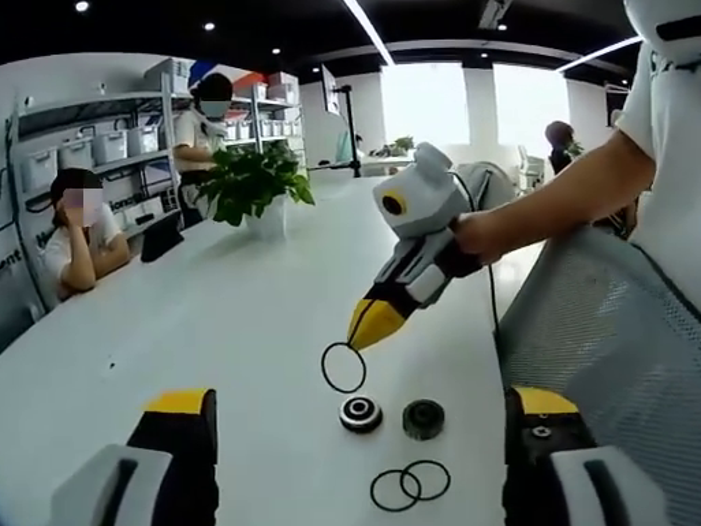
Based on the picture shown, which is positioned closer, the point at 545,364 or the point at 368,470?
the point at 368,470

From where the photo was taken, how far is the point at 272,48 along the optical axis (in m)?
3.784

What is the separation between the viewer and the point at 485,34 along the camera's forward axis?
329.4 centimetres

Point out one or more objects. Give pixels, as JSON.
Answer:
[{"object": "standing person", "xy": [208, 127]}]

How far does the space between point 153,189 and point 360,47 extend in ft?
13.200

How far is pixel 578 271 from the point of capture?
24.7cm

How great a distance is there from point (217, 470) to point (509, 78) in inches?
253.96

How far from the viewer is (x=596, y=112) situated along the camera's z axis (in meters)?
3.797

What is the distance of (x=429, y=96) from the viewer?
191.54 inches

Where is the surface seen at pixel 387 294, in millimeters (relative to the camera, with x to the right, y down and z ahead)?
(33, 28, 257)

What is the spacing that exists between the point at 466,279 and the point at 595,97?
6.856 meters

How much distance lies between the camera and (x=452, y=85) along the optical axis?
464.1 cm

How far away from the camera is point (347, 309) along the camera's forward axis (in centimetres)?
47.3

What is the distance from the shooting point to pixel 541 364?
0.257 metres

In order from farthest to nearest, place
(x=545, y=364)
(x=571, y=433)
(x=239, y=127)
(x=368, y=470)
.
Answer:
(x=239, y=127) > (x=545, y=364) > (x=368, y=470) > (x=571, y=433)

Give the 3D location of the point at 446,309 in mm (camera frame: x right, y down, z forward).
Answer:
(152, 75, 440)

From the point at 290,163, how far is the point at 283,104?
3.924 metres

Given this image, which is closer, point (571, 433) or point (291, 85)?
point (571, 433)
